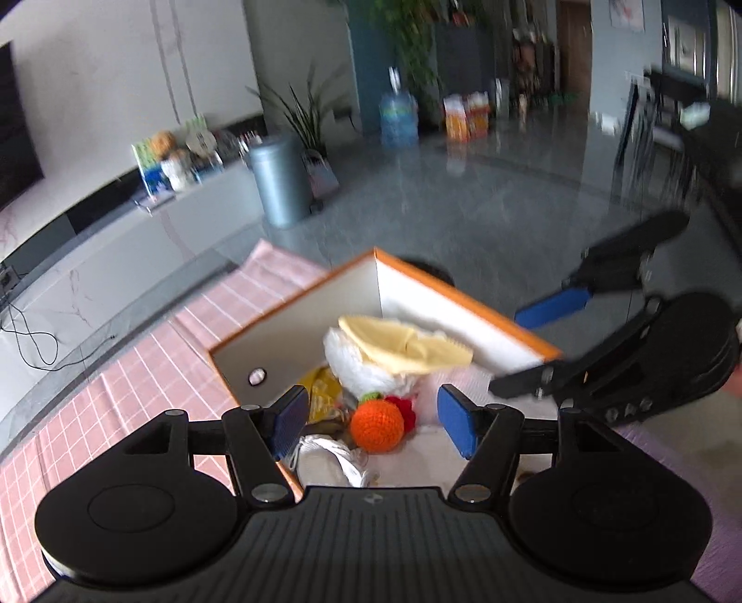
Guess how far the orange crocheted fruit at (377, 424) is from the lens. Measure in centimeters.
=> Somewhere near 24.0 centimeters.
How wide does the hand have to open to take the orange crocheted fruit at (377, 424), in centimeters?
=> Close to 3.9 centimeters.
